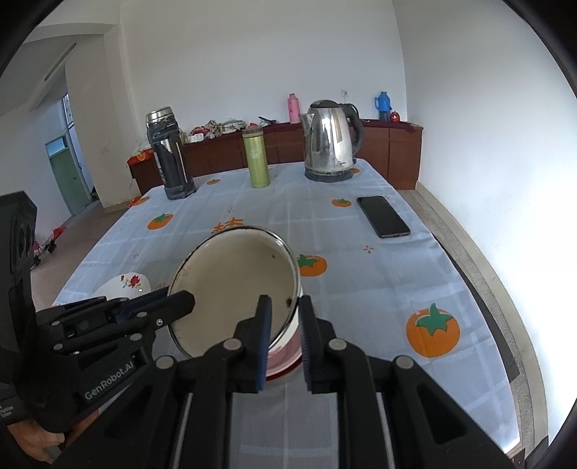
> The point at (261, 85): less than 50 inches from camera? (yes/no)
no
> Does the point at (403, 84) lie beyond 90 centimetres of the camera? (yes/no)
yes
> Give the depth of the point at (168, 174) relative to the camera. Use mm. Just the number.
654
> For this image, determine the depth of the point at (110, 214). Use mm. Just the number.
3072
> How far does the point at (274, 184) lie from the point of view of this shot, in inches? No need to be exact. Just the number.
26
